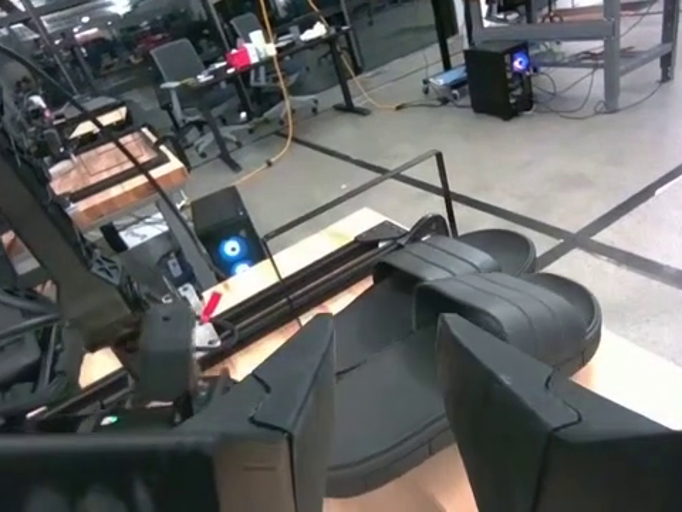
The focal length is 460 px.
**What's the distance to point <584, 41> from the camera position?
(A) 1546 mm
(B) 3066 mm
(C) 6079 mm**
(B)

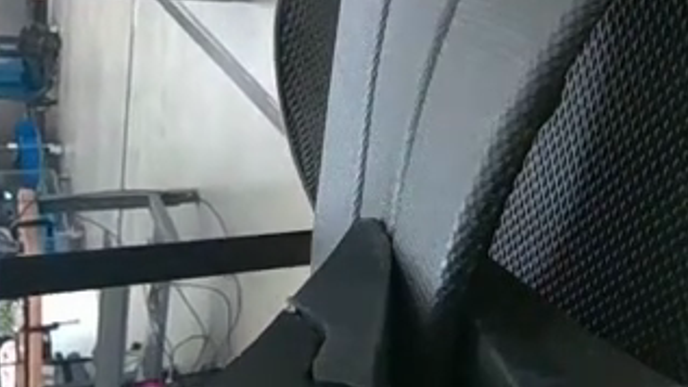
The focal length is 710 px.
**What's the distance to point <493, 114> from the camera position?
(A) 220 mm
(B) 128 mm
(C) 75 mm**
(C)

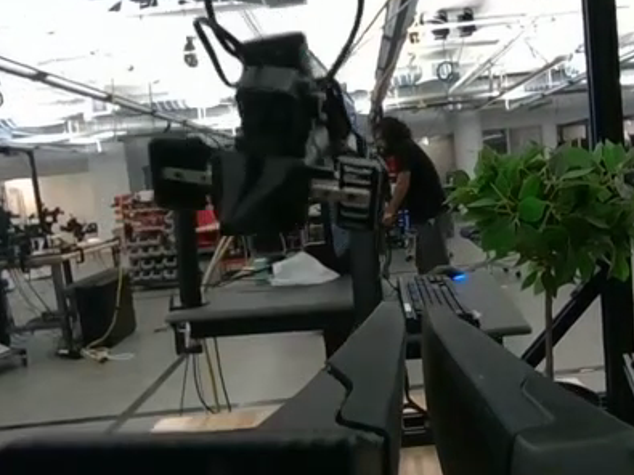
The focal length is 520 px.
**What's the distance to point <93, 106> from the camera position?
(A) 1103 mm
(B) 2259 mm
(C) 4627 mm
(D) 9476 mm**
(C)

